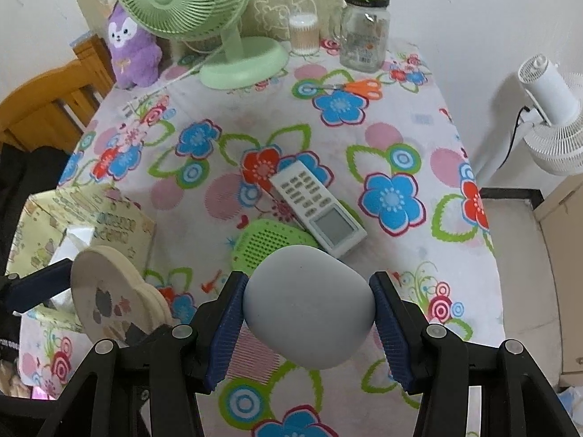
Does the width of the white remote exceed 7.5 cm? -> no
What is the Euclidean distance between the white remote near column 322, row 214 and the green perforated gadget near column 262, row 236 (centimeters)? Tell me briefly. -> Somewhere around 6.8 cm.
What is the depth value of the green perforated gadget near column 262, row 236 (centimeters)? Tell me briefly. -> It's 29.2 cm away.
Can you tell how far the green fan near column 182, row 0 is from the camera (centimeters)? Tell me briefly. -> Depth: 24.6 cm.
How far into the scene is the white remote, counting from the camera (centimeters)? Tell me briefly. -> Its depth is about 28.8 cm.
